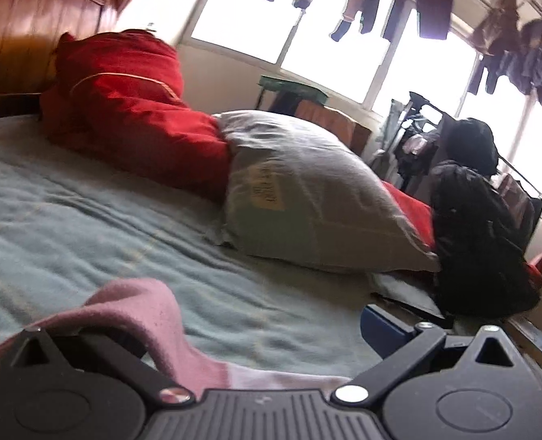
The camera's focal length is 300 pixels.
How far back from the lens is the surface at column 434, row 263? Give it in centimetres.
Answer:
Approx. 57.2 cm.
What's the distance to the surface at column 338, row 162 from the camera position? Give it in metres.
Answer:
Approx. 0.630 m.
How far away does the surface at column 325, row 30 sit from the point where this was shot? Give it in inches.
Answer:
Approx. 82.5 in.
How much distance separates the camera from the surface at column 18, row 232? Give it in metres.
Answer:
Approx. 0.252 m.
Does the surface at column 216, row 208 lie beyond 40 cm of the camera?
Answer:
Yes.
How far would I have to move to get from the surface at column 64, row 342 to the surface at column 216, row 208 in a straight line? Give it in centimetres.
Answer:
Approx. 51.6 cm.
